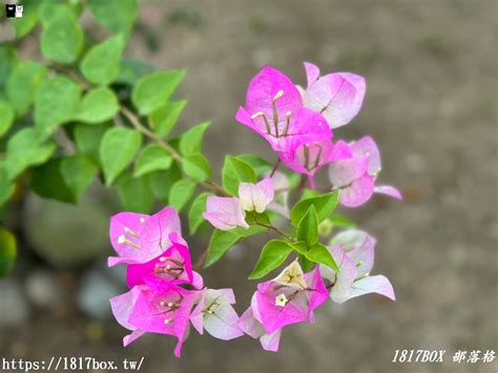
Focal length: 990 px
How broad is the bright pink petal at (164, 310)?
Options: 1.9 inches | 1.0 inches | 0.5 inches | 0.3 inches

1.0 inches

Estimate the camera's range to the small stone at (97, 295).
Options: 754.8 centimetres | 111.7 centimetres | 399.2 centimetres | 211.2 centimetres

111.7 centimetres

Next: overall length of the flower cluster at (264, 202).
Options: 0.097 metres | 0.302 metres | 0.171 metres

0.171 metres

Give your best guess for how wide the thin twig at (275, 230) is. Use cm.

0.2 centimetres

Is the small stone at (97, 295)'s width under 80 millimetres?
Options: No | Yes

Yes

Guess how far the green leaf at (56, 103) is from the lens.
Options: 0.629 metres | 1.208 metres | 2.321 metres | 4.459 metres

0.629 metres

